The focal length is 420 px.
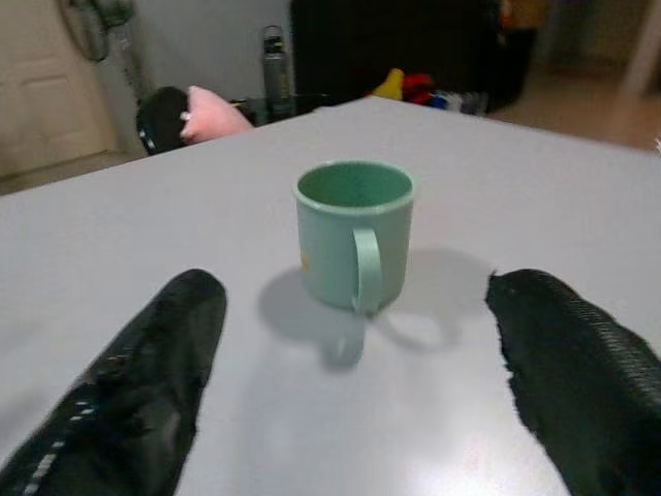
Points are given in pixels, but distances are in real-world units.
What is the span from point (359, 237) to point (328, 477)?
0.132 m

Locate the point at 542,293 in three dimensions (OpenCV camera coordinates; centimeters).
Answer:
(4.2, 0.9, 8.3)

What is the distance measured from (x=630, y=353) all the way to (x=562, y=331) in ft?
0.038

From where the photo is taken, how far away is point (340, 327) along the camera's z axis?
0.979ft

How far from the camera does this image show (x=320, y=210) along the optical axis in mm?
261

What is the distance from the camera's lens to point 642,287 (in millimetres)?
320

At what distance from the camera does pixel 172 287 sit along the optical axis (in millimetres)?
86

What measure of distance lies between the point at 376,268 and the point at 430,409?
0.087 metres

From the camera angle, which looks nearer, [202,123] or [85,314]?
[85,314]

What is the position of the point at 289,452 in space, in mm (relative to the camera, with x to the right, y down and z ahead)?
(-20, 108, 222)

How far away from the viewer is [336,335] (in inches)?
11.50

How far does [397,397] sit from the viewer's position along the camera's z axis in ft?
0.813

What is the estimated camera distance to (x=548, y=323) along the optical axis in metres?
0.078

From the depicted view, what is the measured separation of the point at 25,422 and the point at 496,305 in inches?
10.96

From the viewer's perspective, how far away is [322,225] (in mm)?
267

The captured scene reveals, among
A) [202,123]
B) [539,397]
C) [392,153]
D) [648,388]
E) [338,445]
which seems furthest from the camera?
[202,123]

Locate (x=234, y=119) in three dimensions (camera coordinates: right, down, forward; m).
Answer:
(-0.214, -0.293, 0.965)

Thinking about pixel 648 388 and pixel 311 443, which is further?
pixel 311 443

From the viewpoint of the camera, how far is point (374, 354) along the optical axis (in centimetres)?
27.6

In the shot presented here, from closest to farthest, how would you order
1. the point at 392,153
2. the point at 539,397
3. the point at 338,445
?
the point at 539,397 → the point at 338,445 → the point at 392,153

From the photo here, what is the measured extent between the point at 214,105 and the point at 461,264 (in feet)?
2.593

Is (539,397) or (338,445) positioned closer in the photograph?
(539,397)

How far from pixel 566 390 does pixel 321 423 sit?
185 millimetres
